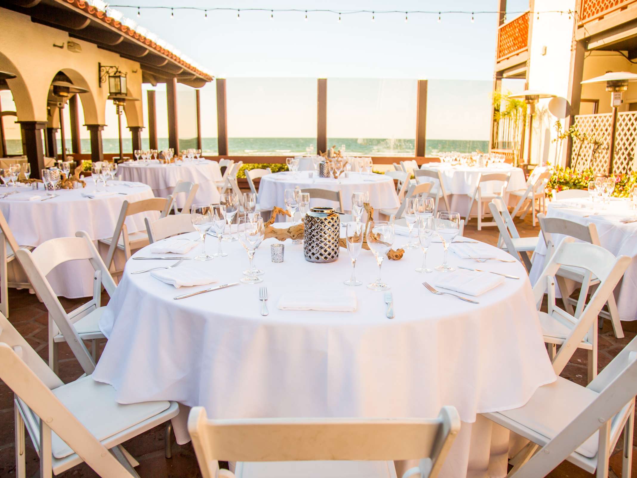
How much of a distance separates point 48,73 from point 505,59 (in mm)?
11554

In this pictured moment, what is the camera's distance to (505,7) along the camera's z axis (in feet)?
41.5

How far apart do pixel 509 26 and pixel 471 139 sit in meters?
29.6

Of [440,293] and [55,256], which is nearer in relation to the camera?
[440,293]

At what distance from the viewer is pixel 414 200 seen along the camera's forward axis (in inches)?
84.6

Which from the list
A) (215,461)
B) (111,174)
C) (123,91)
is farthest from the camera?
(123,91)

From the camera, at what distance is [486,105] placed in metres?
39.5

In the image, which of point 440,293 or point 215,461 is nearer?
point 215,461

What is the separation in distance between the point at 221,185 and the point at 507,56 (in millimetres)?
9390

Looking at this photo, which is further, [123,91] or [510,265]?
[123,91]

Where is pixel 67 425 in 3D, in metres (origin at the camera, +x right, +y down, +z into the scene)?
(-0.65, 0.49, 1.16)

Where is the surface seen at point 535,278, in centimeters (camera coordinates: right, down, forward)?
(181, 33, 372)

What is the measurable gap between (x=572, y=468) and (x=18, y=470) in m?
2.20

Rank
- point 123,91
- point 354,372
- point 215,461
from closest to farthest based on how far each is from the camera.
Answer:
point 215,461 < point 354,372 < point 123,91

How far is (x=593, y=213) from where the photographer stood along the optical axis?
358 centimetres

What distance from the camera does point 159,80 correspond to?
13.6 meters

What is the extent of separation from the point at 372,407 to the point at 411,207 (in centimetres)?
108

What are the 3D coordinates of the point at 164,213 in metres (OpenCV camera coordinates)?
(-1.32, -0.22, 3.83)

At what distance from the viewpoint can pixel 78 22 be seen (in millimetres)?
7050

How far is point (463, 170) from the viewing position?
281 inches

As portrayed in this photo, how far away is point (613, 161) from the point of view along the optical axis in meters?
8.55

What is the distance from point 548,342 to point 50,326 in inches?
90.5

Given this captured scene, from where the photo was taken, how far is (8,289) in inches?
164
